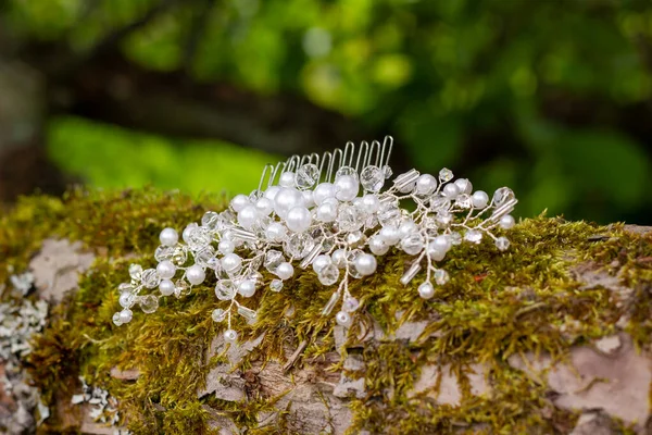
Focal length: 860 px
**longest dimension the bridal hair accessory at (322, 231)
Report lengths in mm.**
145 mm

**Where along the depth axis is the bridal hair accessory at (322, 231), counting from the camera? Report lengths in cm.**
30.9 cm

